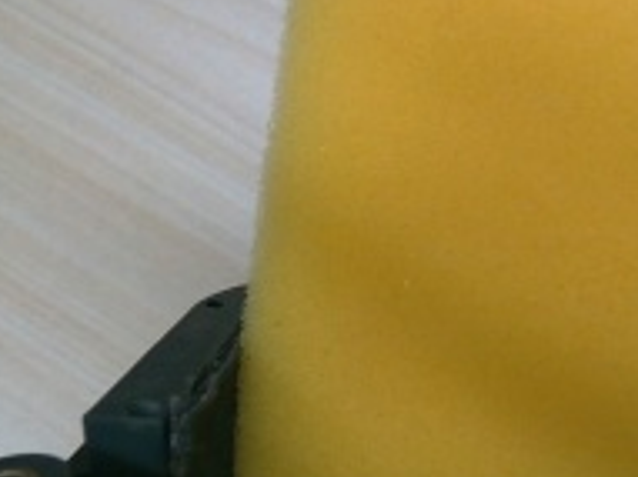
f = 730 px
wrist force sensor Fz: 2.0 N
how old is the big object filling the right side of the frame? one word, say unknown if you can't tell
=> Unknown
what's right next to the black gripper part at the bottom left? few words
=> the yellow foam block
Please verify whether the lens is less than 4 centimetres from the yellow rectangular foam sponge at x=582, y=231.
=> No
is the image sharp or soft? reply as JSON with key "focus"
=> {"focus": "soft"}
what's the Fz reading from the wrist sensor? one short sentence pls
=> The wrist force sensor reads 2.0 N on Fz.
